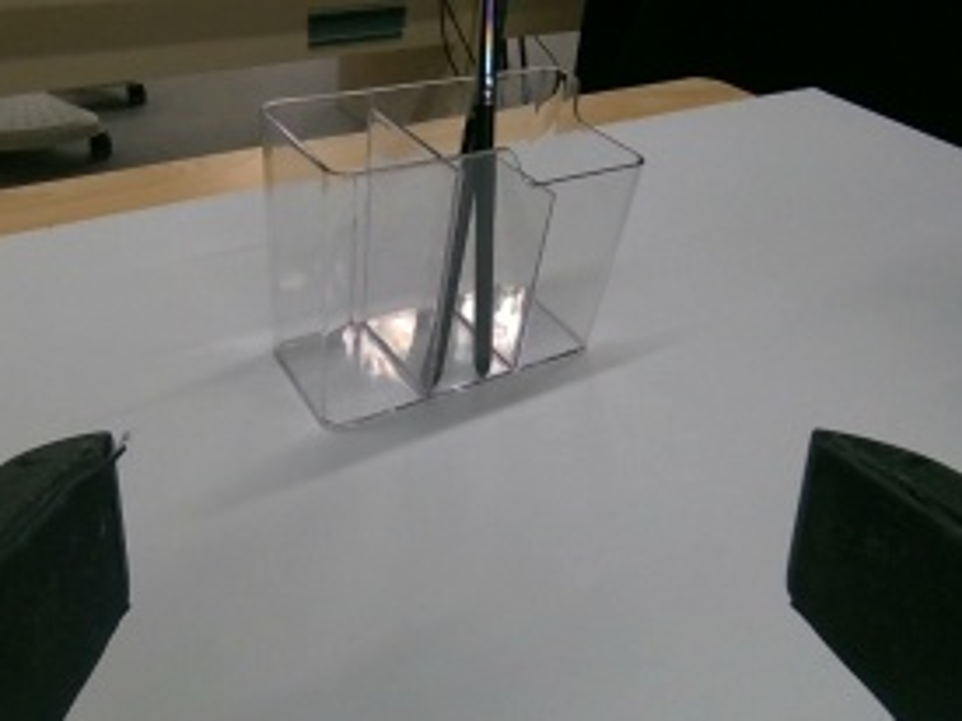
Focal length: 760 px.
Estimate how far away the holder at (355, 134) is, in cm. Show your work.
Physical size ≈ 11.4 cm
Edges: (438, 80), (475, 383)
Size in pixels = √((475 - 438)² + (383 - 80)²) = 305 px
Distance = focal length × physical size / size in pixels = 760 × 11.4 / 305 = 28.4 cm
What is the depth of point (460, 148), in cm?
28.7
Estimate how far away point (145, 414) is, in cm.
28.3
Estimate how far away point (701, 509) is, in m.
0.264
